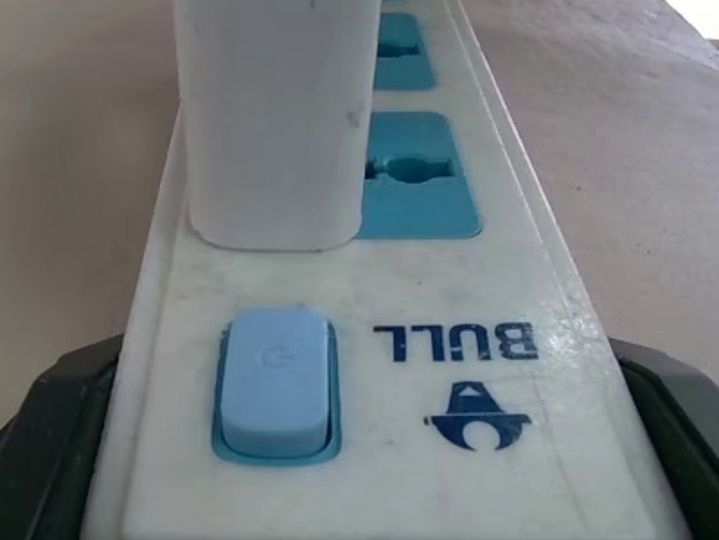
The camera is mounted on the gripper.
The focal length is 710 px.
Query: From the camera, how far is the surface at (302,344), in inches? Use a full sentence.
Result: From where the picture was taken, the surface at (302,344) is about 3.0 inches away.
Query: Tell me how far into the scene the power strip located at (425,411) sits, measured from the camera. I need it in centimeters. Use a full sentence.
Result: The power strip located at (425,411) sits 7.5 centimeters from the camera.
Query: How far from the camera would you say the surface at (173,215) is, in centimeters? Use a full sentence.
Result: From the viewpoint of this photo, the surface at (173,215) is 9.5 centimeters away.
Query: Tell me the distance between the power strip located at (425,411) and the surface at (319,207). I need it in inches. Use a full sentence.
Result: The power strip located at (425,411) and the surface at (319,207) are 1.1 inches apart.
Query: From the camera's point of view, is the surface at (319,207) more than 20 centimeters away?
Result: No.
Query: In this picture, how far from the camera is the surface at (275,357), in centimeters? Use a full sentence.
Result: Looking through the camera, the surface at (275,357) is about 7.4 centimeters away.
